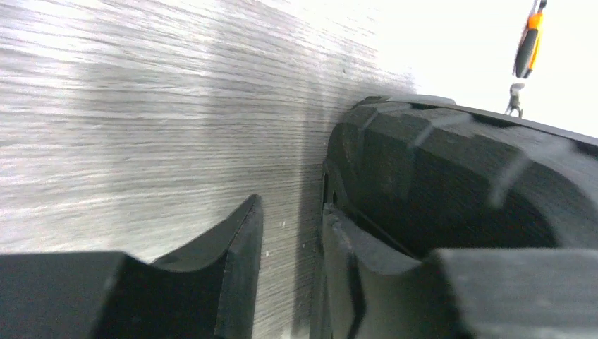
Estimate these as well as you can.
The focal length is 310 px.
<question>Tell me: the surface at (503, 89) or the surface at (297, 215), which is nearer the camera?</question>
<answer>surface at (297, 215)</answer>
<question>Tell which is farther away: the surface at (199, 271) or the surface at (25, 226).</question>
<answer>surface at (25, 226)</answer>
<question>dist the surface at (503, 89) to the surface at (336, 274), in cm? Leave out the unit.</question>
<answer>51.4</answer>
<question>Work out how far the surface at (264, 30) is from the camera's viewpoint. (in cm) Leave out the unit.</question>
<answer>16.2</answer>
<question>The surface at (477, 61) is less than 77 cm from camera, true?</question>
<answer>Yes</answer>
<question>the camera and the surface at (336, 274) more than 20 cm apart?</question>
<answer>No</answer>
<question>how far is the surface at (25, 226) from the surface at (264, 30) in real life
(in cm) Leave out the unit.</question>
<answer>13.7</answer>
